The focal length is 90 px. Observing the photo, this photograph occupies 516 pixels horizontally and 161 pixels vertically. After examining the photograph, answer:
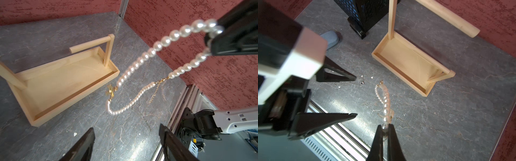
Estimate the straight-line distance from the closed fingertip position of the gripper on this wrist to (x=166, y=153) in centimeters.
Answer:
3.9

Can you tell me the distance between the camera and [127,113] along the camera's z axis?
1.179 feet

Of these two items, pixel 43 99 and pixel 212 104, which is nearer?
pixel 43 99

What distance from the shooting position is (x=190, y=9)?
1.515 ft

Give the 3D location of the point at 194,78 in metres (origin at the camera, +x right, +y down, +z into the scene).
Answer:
(0.443, -0.007, 0.600)

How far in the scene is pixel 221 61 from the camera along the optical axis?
47.5 cm

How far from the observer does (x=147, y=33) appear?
67.4 cm

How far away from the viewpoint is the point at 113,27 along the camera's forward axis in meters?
0.58

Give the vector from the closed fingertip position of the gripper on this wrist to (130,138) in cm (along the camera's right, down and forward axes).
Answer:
(0.7, 14.3, 22.6)

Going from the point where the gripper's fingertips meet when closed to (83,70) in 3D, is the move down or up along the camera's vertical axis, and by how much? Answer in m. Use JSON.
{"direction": "up", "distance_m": 0.087}

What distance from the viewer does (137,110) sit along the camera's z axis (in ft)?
1.25

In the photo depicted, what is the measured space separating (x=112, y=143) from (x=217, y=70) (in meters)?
0.63

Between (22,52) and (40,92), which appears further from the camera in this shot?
(22,52)

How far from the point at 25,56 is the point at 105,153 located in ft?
1.35

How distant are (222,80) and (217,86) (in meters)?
0.04

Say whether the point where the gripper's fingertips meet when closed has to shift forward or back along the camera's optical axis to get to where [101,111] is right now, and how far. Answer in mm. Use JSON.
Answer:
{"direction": "forward", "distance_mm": 232}

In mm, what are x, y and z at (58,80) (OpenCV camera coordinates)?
(-246, 3, 319)

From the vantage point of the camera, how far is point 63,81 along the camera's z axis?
1.068ft

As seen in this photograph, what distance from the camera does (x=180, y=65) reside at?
2.025ft

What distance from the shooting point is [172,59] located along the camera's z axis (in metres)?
0.63

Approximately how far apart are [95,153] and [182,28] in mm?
340

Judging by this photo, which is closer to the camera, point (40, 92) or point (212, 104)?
point (40, 92)

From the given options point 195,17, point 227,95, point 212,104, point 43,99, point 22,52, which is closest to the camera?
point 43,99

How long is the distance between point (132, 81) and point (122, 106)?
0.423ft

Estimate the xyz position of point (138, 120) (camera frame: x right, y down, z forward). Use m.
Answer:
(0.042, 0.151, 0.361)

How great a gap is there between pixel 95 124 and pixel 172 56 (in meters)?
0.60

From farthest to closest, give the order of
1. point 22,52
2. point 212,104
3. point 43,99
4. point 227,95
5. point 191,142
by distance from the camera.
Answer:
point 212,104
point 227,95
point 191,142
point 22,52
point 43,99
